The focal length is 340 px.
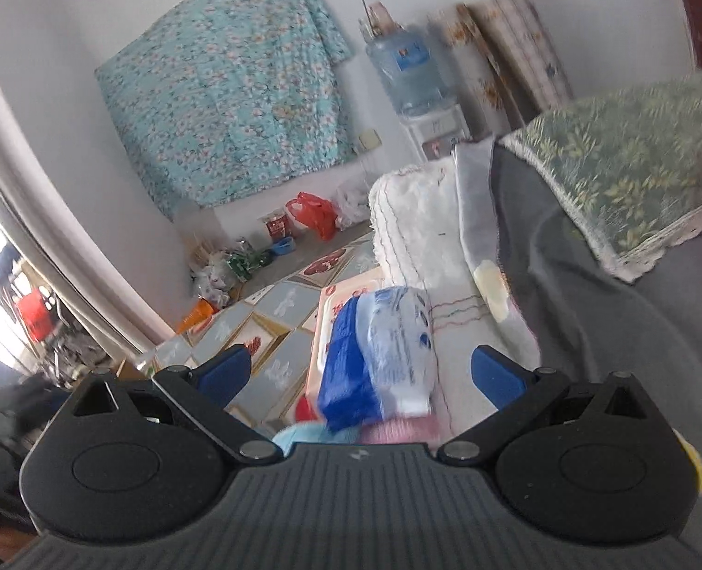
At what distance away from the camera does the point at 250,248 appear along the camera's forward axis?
1.94m

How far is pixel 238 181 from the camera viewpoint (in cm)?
174.0

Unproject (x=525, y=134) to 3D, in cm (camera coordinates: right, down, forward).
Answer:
(22.8, -19.6, 38.4)

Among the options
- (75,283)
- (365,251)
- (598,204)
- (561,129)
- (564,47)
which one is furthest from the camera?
(75,283)

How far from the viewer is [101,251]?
53.19 inches

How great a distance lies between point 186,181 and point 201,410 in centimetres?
195.6

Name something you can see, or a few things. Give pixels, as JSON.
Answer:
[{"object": "pink pack", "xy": [327, 318]}]

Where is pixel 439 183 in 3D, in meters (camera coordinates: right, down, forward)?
(0.113, -0.130, 0.421)

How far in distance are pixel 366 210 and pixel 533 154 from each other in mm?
1335

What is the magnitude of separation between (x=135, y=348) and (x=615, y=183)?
2.00m

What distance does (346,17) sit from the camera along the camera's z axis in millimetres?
1233

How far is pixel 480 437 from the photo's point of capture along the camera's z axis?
0.06 meters

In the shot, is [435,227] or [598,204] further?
[435,227]

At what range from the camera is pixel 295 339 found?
18.20 inches

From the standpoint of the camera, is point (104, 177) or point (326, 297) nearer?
point (326, 297)

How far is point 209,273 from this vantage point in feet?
5.94

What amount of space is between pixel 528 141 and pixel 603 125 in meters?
0.10

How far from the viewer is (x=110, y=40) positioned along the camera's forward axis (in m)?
1.20
